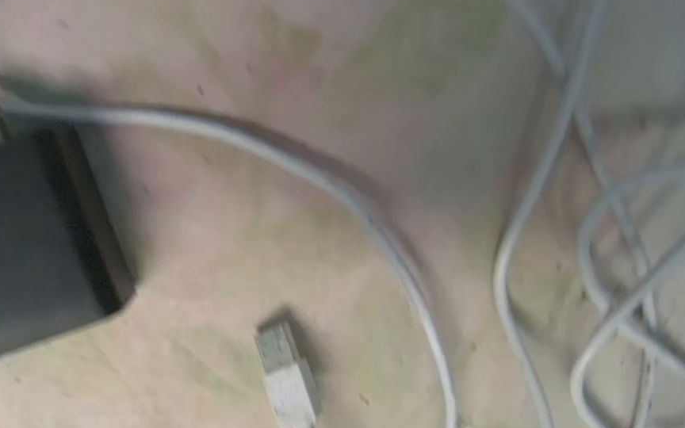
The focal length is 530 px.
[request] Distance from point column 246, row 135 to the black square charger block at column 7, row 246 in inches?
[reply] Roughly 2.9 inches.
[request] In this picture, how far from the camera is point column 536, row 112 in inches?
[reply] Roughly 7.3 inches.
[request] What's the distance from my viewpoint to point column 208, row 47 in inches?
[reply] Roughly 6.4 inches.
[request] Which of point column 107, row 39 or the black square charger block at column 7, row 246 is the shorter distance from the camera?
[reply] The black square charger block at column 7, row 246.
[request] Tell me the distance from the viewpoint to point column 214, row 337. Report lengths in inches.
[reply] Roughly 6.7 inches.
